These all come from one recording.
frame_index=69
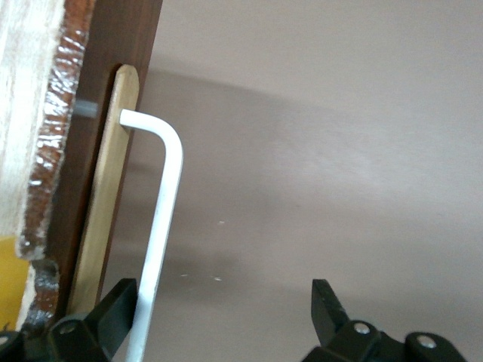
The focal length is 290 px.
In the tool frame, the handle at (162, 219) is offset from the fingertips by 1in left, 2in up and 1in back.
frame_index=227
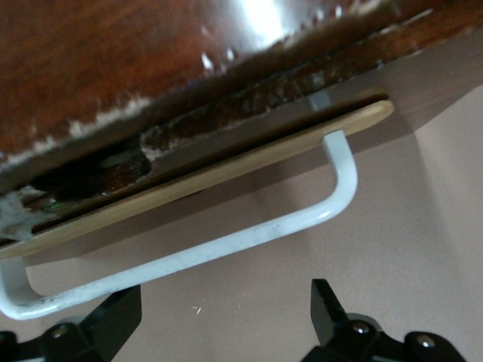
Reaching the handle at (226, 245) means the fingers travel 0in right, 2in up and 2in back.
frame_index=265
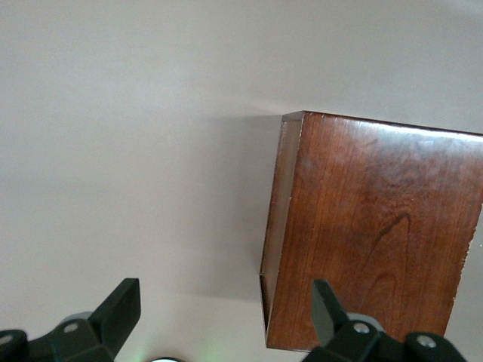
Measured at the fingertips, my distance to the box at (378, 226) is 12in.
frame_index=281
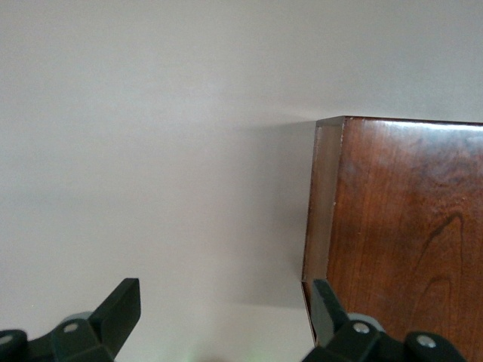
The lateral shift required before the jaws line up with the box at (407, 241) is 9in right.
